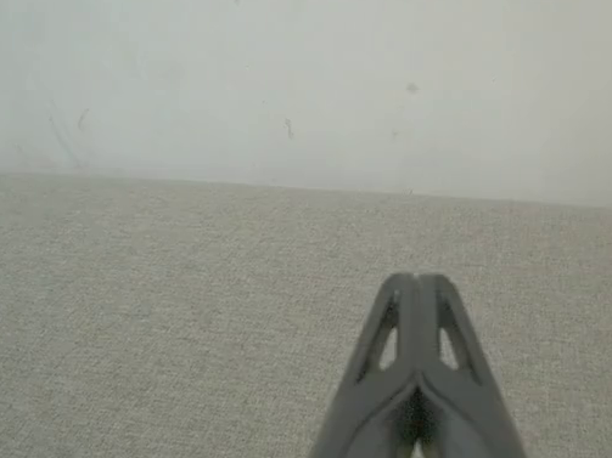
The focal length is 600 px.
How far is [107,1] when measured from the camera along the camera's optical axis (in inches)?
24.38

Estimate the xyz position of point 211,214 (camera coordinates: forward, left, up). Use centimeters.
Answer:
(46.0, 6.6, 1.0)

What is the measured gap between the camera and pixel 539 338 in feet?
0.95

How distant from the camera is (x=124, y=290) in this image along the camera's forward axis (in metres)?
0.37

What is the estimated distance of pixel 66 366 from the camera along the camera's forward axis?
30.9 cm

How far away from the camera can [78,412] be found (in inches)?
11.04

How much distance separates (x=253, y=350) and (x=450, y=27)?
1.163 feet

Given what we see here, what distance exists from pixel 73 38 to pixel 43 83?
67 mm

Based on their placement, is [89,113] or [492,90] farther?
[89,113]

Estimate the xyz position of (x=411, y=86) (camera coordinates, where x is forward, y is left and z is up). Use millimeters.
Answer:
(554, -98, 131)

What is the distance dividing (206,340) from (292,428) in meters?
0.08

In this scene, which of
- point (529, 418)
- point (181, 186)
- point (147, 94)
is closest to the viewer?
point (529, 418)

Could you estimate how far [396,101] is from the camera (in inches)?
22.24

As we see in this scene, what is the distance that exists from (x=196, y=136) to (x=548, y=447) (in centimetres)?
50.4

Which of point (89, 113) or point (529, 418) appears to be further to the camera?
point (89, 113)

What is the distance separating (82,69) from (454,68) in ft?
1.23

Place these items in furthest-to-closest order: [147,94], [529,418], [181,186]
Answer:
1. [147,94]
2. [181,186]
3. [529,418]

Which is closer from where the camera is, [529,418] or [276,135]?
[529,418]

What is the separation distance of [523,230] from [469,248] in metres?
0.05

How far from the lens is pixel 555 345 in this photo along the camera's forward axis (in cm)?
28.4

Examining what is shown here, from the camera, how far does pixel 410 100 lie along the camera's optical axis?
1.835ft

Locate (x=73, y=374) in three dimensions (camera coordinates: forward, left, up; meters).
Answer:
(0.303, 0.107, -0.069)

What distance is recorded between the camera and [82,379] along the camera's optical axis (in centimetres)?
29.9
